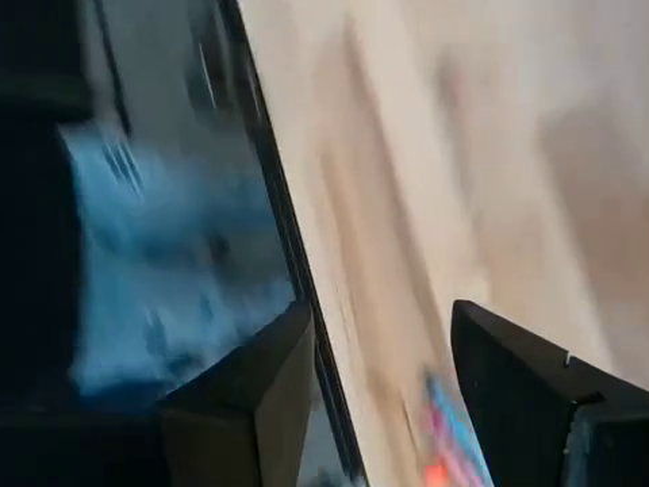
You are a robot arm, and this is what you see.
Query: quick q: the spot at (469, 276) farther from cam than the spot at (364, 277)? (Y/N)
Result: N
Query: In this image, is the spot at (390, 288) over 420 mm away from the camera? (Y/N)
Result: N
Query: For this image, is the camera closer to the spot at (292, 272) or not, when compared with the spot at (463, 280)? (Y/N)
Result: N
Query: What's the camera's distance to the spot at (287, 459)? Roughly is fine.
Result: Roughly 77 mm.
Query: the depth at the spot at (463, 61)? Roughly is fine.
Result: Its depth is about 259 mm.
